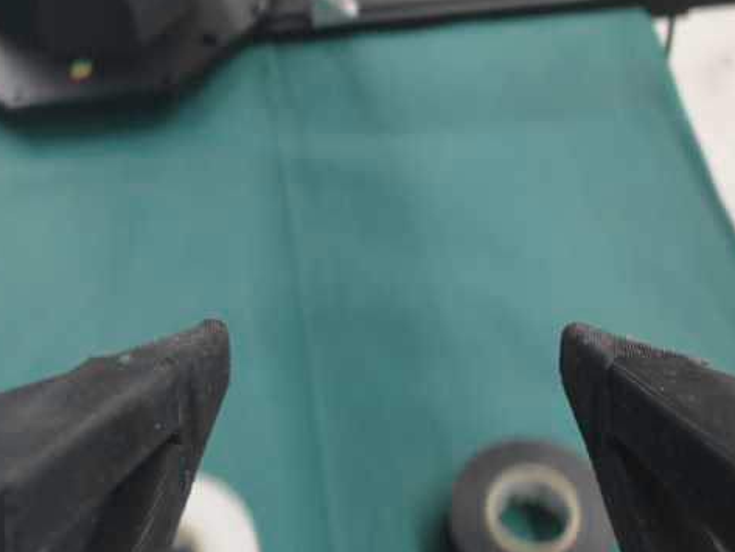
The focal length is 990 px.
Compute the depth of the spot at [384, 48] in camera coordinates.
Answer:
24 inches.
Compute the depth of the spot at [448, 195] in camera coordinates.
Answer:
21 inches.
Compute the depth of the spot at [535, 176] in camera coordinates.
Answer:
21 inches.
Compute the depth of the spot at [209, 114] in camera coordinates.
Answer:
22 inches.
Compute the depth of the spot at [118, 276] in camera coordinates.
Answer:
19 inches.
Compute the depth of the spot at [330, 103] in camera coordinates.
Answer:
23 inches.
